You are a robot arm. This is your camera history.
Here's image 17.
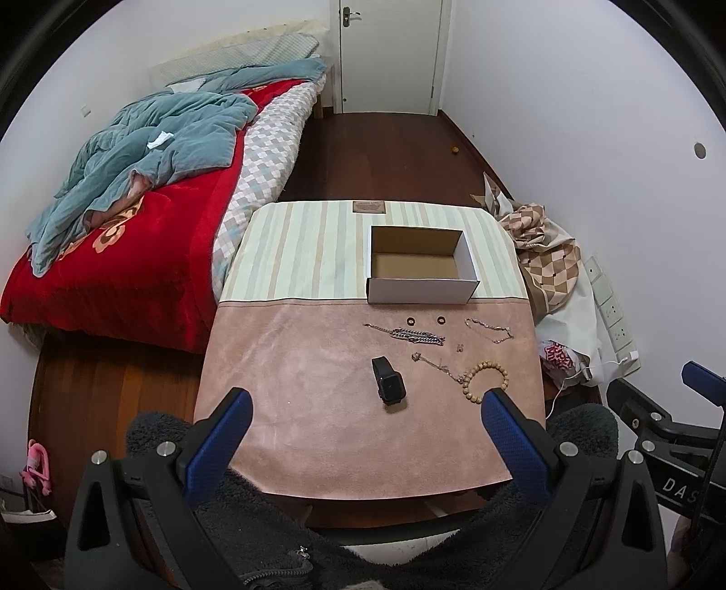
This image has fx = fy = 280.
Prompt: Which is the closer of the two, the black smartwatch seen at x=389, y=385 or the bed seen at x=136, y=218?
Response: the black smartwatch

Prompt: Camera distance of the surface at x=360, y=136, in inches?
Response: 68.9 inches

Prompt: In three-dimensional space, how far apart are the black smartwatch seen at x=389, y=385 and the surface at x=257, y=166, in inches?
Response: 27.6 inches

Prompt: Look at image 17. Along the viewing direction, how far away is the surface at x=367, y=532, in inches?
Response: 12.7 inches

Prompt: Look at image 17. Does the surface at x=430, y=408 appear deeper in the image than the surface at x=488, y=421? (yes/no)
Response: yes

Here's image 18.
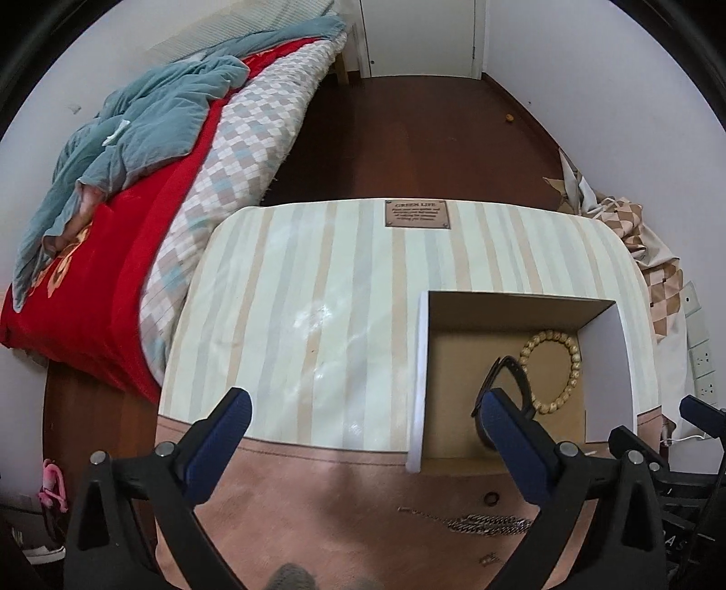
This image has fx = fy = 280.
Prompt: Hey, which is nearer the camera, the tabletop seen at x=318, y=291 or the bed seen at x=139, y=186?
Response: the tabletop

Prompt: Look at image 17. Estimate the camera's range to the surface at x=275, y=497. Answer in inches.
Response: 12.7 inches

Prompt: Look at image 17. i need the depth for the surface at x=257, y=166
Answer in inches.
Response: 27.1 inches

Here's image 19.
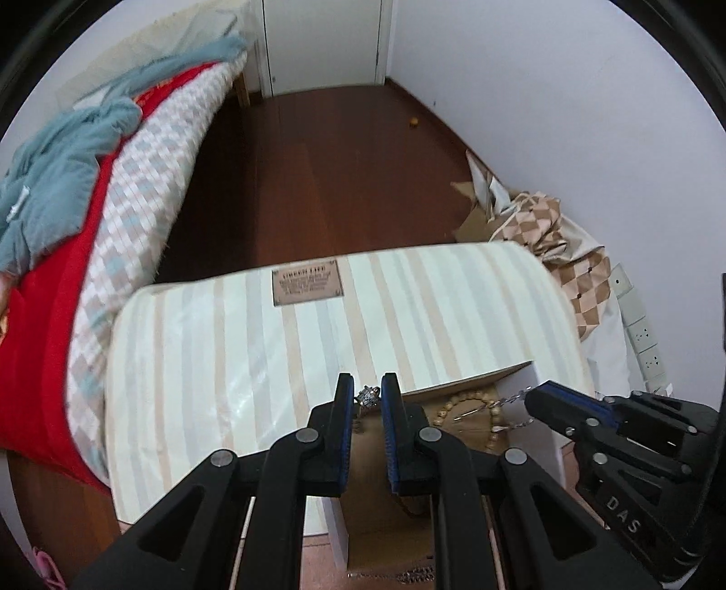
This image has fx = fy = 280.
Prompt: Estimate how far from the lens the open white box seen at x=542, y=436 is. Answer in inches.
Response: 7.1 inches

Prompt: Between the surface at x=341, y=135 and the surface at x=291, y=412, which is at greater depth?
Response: the surface at x=341, y=135

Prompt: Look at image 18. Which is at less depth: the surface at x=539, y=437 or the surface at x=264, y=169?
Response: the surface at x=539, y=437

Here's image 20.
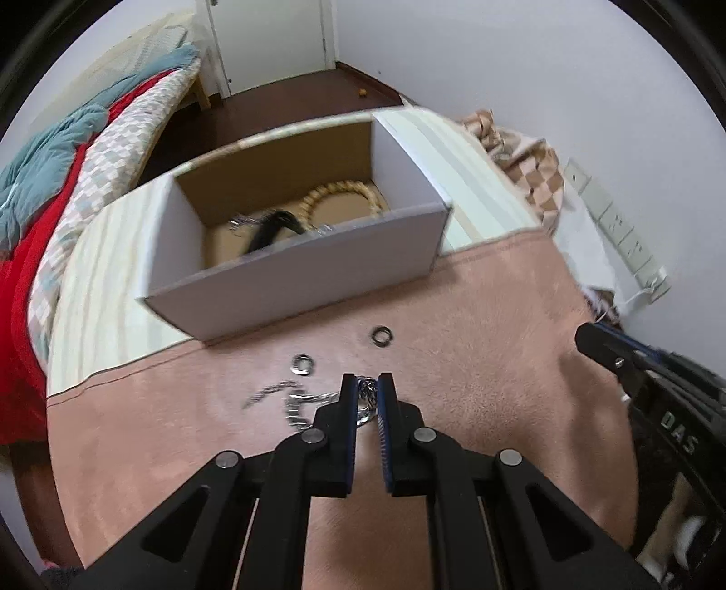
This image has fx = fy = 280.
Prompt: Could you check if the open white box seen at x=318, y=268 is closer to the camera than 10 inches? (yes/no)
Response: yes

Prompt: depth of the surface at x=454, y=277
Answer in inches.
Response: 7.9 inches

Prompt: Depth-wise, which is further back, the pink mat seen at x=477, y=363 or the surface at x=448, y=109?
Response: the surface at x=448, y=109

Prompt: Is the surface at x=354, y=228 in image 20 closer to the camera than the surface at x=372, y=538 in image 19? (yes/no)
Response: yes

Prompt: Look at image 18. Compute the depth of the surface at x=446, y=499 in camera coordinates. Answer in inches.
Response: 7.2 inches

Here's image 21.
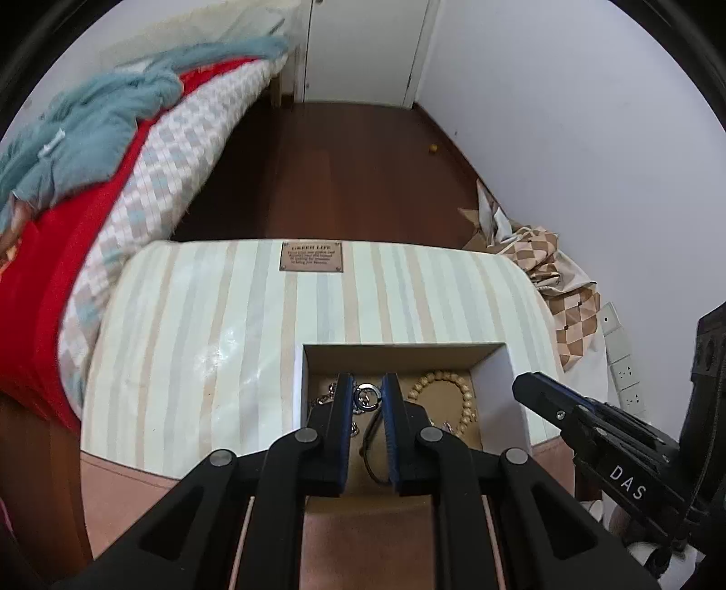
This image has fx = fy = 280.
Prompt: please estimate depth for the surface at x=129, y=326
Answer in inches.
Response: 9.5 inches

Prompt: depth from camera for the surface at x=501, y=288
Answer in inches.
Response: 13.4 inches

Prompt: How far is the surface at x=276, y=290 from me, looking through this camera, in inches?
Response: 11.7 inches

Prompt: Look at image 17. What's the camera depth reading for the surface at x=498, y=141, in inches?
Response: 50.4 inches

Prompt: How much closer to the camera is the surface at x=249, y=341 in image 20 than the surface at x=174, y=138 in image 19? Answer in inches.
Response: 10.6 inches

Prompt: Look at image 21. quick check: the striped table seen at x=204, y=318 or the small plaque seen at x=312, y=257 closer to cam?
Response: the striped table

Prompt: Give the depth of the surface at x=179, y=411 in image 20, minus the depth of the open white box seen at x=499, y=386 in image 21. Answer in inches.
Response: -2.8 inches

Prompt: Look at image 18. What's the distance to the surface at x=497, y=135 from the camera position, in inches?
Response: 43.3 inches

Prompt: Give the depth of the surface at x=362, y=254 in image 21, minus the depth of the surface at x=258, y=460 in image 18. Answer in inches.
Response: 5.0 inches

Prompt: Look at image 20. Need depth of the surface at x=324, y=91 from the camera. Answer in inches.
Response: 53.8 inches

